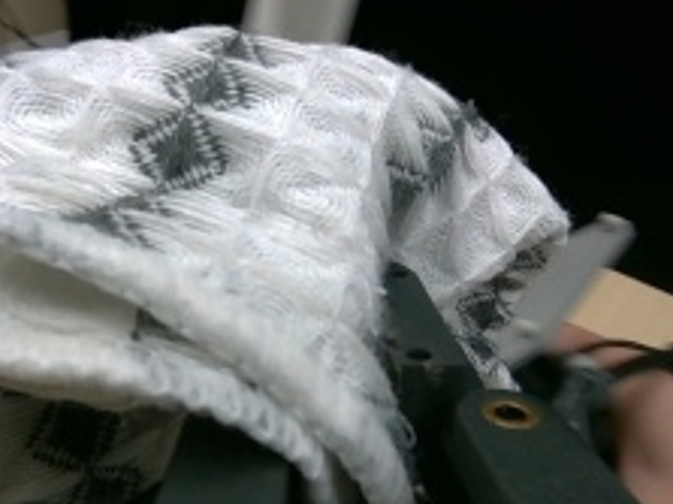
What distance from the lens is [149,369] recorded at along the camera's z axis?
63 millimetres

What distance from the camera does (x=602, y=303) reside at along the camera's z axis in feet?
1.742

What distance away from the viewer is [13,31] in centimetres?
165.5

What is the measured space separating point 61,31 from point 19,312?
194.4 cm

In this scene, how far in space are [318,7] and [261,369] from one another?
0.197 m

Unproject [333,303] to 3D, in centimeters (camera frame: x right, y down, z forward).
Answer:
(0.0, 0.6, 7.3)

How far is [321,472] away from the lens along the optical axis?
0.067 metres

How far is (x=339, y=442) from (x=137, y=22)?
5.321 ft

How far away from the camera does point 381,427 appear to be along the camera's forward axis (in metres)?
0.070

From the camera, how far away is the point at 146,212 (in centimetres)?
7.1

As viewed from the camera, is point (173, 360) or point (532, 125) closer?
point (173, 360)

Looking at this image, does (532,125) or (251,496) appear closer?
(251,496)

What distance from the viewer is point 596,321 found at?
1.675 feet

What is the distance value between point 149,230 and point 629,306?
528 millimetres

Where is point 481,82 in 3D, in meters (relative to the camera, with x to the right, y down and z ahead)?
(0.230, -0.271, 1.078)

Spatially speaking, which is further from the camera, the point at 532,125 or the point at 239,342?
the point at 532,125

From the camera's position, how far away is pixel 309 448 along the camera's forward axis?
2.61 inches

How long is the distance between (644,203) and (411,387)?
1091mm

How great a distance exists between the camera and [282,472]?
62 millimetres

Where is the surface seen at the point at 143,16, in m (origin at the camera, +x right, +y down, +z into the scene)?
(-0.452, -0.550, 1.505)

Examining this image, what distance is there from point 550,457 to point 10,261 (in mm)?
57
